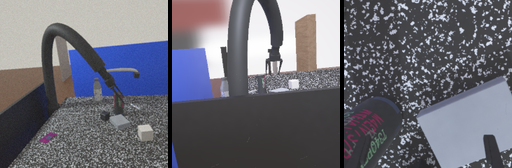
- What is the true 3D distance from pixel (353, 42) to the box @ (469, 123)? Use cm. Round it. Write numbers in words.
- Fifteen centimetres.
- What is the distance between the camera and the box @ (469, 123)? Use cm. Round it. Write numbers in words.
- Twenty-three centimetres.
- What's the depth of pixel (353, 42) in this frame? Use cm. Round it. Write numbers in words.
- Twenty-six centimetres.
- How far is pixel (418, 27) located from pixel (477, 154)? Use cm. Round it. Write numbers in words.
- Fifteen centimetres.
